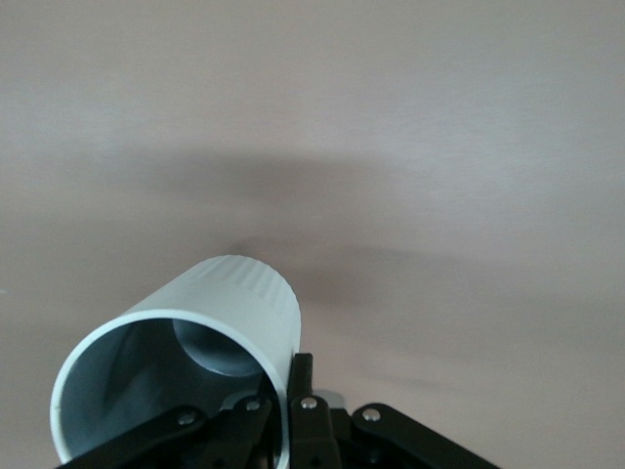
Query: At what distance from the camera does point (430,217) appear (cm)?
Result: Around 27.6 cm.
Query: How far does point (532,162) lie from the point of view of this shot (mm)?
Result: Roughly 260 mm.
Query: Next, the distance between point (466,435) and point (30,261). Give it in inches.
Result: I'd say 15.6 in.
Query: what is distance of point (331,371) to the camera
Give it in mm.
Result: Around 310 mm.
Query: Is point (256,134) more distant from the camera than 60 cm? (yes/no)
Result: no
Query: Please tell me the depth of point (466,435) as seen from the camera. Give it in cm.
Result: Looks like 30.6 cm.
